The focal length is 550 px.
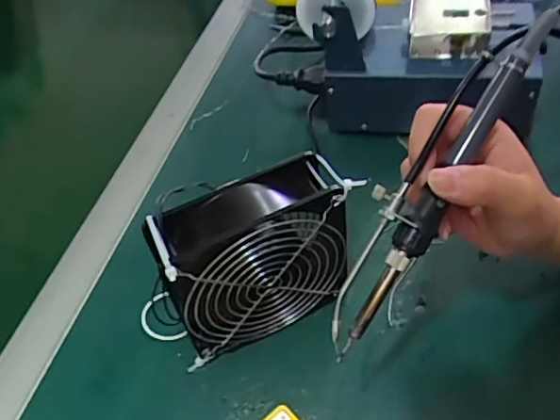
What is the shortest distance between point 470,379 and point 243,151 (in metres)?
0.284

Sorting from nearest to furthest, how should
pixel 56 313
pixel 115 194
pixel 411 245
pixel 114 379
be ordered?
1. pixel 411 245
2. pixel 114 379
3. pixel 56 313
4. pixel 115 194

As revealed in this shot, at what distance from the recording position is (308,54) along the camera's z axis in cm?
58.4

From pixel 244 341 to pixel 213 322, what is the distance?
0.138 ft

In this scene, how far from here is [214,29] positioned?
2.046 feet

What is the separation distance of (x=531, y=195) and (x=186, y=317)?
0.213m

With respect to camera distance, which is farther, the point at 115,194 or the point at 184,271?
the point at 115,194

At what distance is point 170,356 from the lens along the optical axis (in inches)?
16.02

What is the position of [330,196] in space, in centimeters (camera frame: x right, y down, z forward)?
(3.0, -0.8, 33.0)

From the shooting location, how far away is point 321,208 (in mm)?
333

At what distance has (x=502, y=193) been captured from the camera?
28.0 centimetres

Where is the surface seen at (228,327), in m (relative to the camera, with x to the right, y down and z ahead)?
(-0.035, 0.080, 0.375)

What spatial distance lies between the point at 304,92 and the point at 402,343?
0.252 m

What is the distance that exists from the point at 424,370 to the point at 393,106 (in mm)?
226

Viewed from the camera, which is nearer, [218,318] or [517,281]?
[218,318]

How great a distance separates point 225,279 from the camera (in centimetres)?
33.5

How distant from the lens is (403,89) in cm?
46.5

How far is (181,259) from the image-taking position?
0.317 meters

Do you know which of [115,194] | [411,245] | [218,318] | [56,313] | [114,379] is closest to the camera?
[411,245]

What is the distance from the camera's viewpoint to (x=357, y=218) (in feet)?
1.478

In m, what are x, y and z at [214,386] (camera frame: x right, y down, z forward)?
(-0.046, 0.124, 0.388)

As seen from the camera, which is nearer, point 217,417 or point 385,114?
point 217,417

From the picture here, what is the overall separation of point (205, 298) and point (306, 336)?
104 mm
